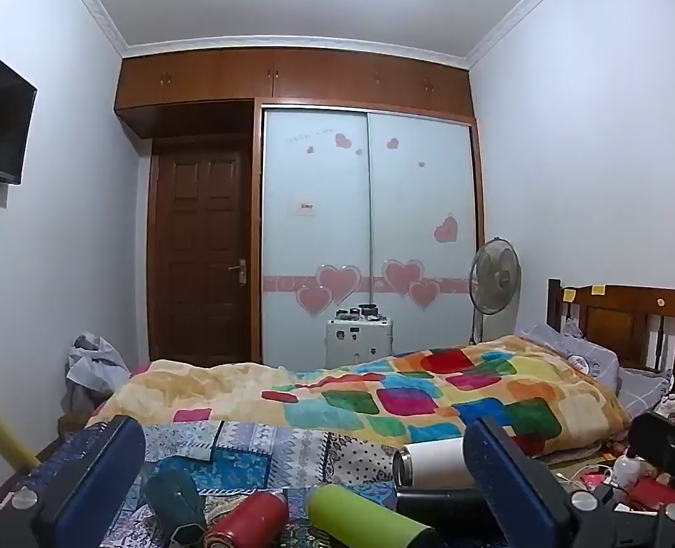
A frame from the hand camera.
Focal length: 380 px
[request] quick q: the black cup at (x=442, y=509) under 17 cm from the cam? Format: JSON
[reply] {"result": false}
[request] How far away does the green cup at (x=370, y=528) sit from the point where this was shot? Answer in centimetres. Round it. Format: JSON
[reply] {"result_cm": 34}
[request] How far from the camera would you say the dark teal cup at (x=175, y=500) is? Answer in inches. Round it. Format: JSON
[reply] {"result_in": 14}
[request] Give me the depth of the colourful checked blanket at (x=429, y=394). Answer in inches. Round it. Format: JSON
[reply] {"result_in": 41}
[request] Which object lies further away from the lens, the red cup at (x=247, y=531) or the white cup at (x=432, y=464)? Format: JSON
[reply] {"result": "white cup"}
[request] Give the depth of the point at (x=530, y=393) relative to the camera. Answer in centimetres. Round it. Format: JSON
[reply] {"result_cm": 100}
